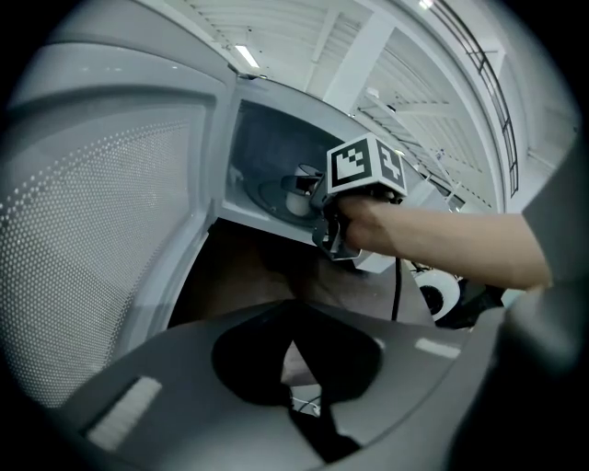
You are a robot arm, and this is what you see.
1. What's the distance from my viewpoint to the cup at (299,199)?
262 millimeters
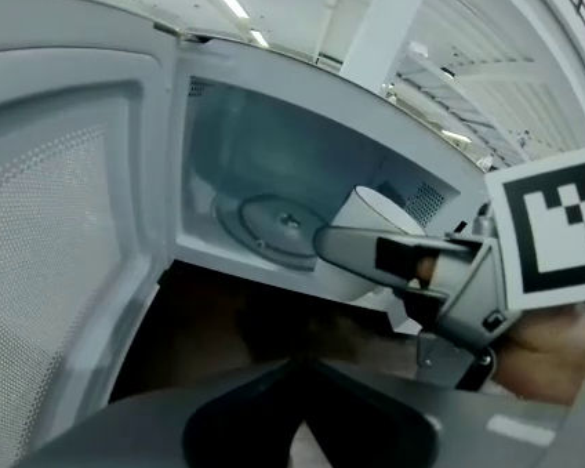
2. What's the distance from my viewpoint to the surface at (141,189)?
145 millimeters
